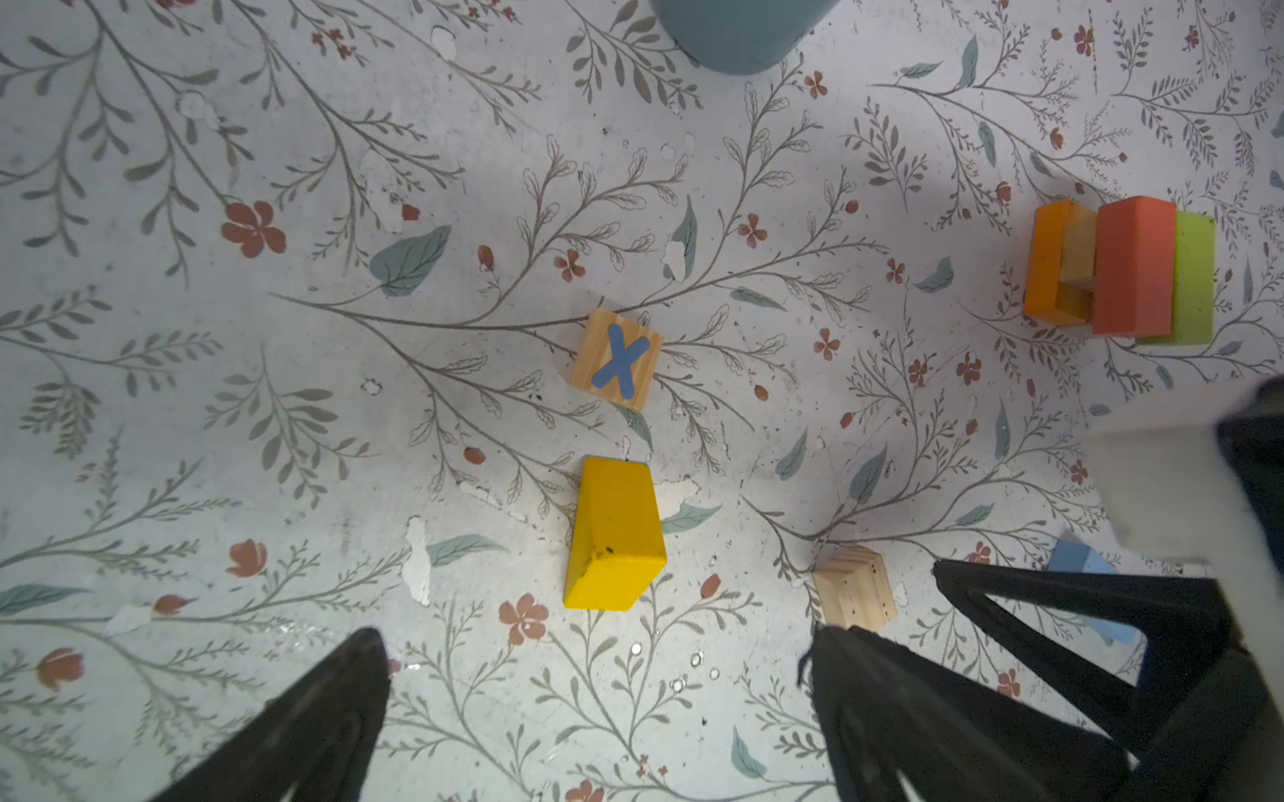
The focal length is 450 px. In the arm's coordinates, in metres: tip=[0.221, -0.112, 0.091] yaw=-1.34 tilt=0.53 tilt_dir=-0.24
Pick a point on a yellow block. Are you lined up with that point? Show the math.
Yellow block: pixel (617, 544)
Going straight down, the gripper lands at: (541, 531)
Offset right in the image ≈ 0.023 m
Offset up in the image ≈ 0.001 m
Image right, in the arm's axes = (cos(yaw), sin(yaw)) = (cos(-1.34), sin(-1.34)) = (0.229, -0.973)
Image up, in the arm's axes = (-sin(yaw), cos(yaw)) = (0.973, 0.229)
Move = offset right × image right + offset up × image up = 0.023 × (0.229, -0.973) + 0.001 × (0.973, 0.229) = (0.006, -0.022) m
Goal = tip + move = (0.221, -0.112) + (0.006, -0.022) = (0.227, -0.134) m
Distance to move = √(0.006² + (-0.022)²) = 0.023 m
Lined up (within 0.02 m)? 0.023 ≥ 0.02, so no
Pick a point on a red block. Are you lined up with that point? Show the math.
Red block: pixel (1139, 221)
Going straight down, the gripper lands at: (541, 531)
Offset right in the image ≈ 0.276 m
Offset up in the image ≈ 0.128 m
Image right, in the arm's axes = (cos(yaw), sin(yaw)) = (cos(-1.34), sin(-1.34)) = (0.229, -0.973)
Image up, in the arm's axes = (-sin(yaw), cos(yaw)) = (0.973, 0.229)
Move = offset right × image right + offset up × image up = 0.276 × (0.229, -0.973) + 0.128 × (0.973, 0.229) = (0.188, -0.239) m
Goal = tip + move = (0.221, -0.112) + (0.188, -0.239) = (0.409, -0.351) m
Distance to move = √(0.188² + (-0.239)²) = 0.304 m
Lined up (within 0.02 m)? 0.304 ≥ 0.02, so no
